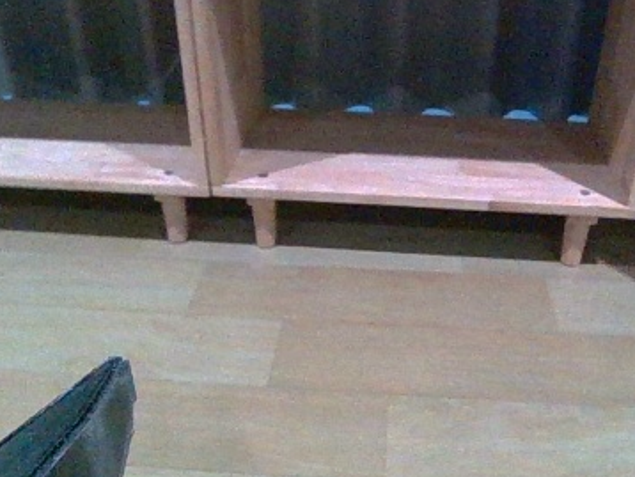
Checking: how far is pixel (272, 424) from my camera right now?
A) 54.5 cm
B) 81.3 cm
B
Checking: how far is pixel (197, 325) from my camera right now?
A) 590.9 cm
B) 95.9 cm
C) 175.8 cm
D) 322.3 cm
B
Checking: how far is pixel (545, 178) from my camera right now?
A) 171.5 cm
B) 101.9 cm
B
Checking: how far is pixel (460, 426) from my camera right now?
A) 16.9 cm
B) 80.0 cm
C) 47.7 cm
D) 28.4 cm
B
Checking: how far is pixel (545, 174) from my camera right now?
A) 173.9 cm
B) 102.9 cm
B
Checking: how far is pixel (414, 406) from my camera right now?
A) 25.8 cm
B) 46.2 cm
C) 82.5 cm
C
